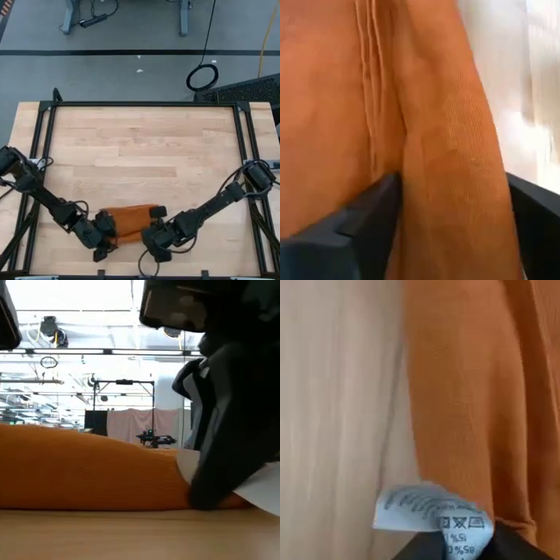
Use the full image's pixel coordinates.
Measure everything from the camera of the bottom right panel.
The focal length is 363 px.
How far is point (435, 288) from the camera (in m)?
0.098
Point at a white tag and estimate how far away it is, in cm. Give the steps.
Location: (458, 553)
Edges: (390, 490), (478, 556)
Size in pixels = sqrt((478 - 390)^2 + (556 - 490)^2) = 110 px
Actual size ≈ 2.8 cm
Distance = focal length * actual size / size in pixels = 363 * 2.8 / 110 = 9.2 cm
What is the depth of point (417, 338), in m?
0.098
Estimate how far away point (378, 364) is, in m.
0.098
